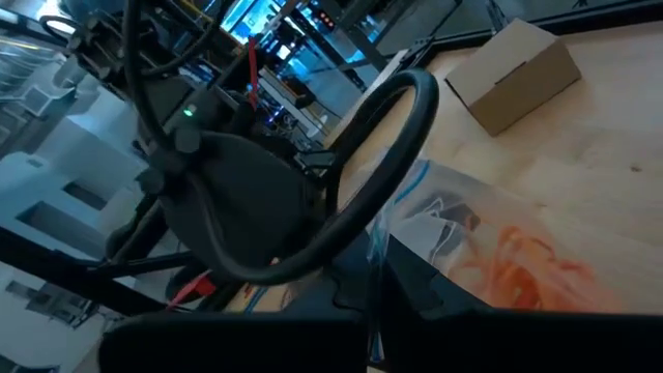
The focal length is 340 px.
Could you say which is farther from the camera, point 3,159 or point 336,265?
point 3,159

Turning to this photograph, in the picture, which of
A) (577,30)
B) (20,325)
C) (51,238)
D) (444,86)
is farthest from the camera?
(51,238)

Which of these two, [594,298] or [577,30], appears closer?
[594,298]

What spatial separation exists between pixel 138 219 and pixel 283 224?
35.57 inches

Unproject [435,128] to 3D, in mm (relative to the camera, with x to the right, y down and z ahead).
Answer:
(146, -85, 485)

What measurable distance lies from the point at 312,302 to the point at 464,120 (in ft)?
1.430

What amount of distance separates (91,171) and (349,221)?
5750 mm

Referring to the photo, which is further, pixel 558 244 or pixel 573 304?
pixel 558 244

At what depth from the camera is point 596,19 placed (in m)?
0.361

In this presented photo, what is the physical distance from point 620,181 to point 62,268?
2.398ft

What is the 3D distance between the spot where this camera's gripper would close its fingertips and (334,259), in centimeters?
2.9

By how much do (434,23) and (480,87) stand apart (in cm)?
294.3

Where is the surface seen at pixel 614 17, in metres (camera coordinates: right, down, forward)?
(0.291, -0.178, 0.346)

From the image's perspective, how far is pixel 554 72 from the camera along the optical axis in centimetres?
33.8

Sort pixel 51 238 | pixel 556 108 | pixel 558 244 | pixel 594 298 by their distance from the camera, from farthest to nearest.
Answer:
1. pixel 51 238
2. pixel 556 108
3. pixel 558 244
4. pixel 594 298

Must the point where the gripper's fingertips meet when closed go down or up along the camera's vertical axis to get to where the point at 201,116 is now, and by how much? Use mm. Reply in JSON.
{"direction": "up", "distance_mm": 71}

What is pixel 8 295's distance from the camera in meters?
4.053

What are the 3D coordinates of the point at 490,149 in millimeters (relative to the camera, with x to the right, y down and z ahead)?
(175, -43, 376)

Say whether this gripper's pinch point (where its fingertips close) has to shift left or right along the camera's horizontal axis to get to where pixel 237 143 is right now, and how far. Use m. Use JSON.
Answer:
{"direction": "left", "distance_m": 0.059}

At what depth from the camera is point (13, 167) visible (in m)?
4.295

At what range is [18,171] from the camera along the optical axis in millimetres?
4309

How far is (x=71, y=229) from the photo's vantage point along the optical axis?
14.993 ft

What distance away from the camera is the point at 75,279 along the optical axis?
0.549 metres

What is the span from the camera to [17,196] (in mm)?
4242

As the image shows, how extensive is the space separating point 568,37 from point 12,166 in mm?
5896

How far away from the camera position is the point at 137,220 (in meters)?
0.910

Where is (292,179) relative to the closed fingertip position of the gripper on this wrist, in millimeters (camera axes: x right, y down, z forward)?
(-31, -23, 60)
